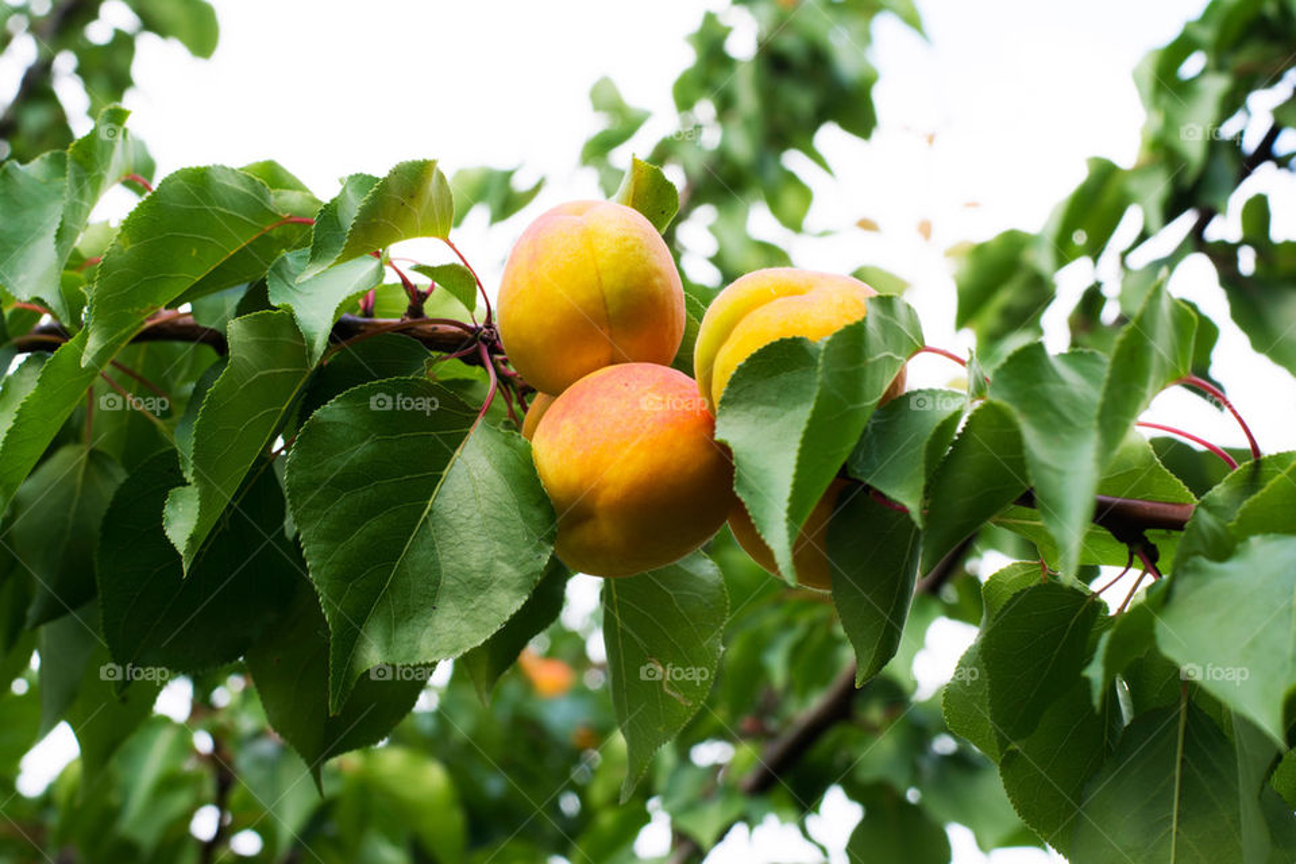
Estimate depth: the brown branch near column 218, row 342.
45.1cm

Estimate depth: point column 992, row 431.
34.0cm

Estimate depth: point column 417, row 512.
36.9cm

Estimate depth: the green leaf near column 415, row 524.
36.7cm

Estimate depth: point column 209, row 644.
43.0cm

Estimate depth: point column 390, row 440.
37.4cm

